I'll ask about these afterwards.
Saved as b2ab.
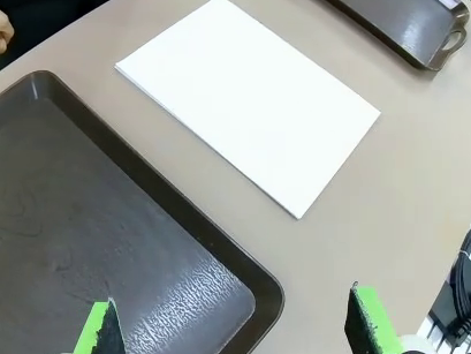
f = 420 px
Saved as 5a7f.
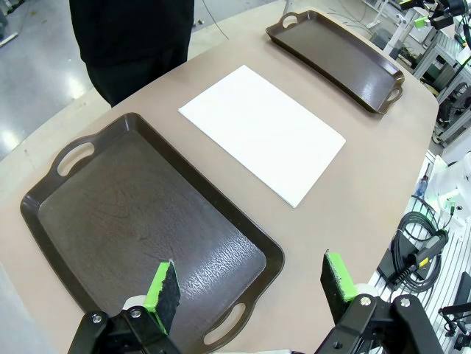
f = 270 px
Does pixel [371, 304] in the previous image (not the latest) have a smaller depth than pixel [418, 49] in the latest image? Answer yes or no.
Yes.
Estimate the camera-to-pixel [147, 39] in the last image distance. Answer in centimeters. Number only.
57.4
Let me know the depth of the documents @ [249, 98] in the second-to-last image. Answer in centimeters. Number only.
52.9
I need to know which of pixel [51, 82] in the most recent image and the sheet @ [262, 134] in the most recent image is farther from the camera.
pixel [51, 82] in the most recent image
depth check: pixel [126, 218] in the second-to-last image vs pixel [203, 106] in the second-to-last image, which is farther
pixel [203, 106] in the second-to-last image
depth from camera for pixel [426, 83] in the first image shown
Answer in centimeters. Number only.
64.2
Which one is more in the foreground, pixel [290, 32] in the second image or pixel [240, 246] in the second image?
pixel [240, 246] in the second image
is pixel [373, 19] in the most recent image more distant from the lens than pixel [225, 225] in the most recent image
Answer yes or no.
Yes.
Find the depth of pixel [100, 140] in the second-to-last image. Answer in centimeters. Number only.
44.3
